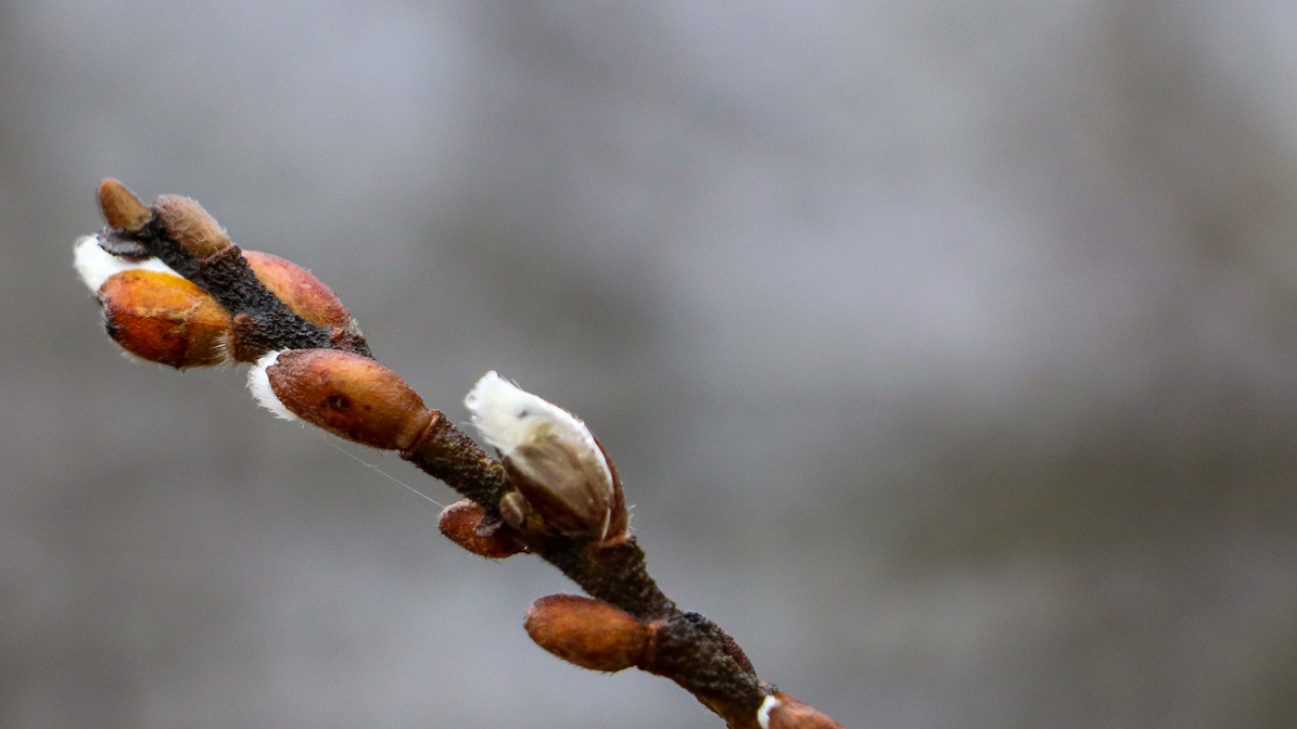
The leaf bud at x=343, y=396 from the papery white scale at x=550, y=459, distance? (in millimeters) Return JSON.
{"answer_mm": 11}
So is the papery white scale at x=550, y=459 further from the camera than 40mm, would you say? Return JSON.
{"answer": true}
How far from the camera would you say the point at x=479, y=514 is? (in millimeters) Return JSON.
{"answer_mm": 83}
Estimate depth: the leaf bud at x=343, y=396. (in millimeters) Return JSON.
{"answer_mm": 78}
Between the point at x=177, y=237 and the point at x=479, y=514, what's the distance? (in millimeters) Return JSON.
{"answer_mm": 22}
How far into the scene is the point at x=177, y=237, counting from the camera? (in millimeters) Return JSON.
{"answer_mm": 82}
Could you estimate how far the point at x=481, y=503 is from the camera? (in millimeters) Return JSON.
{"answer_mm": 83}
